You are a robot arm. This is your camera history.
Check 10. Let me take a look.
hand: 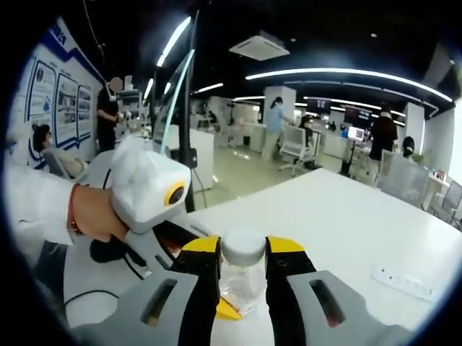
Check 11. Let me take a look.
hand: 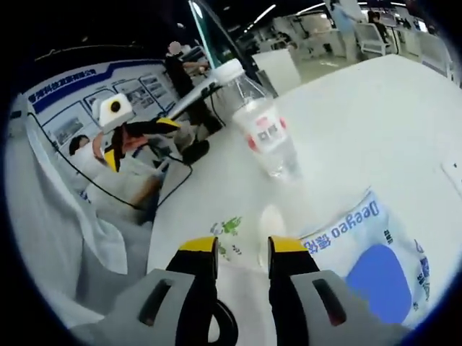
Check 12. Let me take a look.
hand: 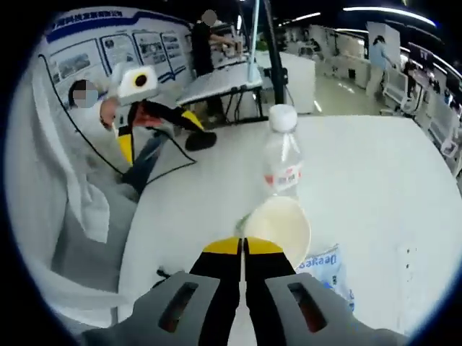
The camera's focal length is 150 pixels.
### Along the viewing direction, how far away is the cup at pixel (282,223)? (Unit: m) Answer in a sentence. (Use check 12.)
I'd say 0.12 meters.

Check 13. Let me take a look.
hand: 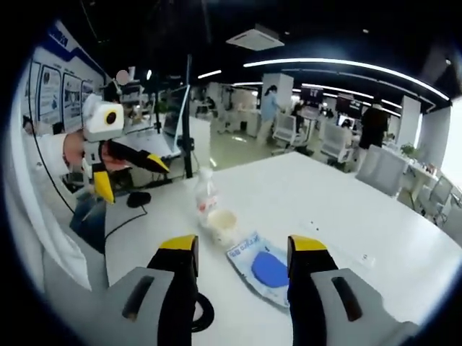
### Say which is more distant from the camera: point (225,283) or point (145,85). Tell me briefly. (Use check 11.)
Point (145,85).

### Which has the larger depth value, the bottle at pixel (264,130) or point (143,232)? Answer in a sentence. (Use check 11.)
I think point (143,232).

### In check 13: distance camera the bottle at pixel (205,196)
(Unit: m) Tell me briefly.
Roughly 0.36 meters.

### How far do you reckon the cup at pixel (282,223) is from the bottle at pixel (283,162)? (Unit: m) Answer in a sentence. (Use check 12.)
My estimate is 0.08 meters.

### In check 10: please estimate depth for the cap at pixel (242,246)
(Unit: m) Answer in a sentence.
It's about 0.09 meters away.

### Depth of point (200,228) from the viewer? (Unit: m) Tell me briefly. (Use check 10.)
Approximately 0.18 meters.

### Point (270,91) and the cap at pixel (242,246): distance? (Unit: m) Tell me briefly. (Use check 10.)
About 5.08 meters apart.

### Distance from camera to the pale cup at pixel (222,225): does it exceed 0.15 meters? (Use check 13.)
yes

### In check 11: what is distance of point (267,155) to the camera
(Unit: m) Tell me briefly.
Around 0.20 meters.

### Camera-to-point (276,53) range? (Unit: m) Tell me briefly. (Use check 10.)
Roughly 2.49 meters.

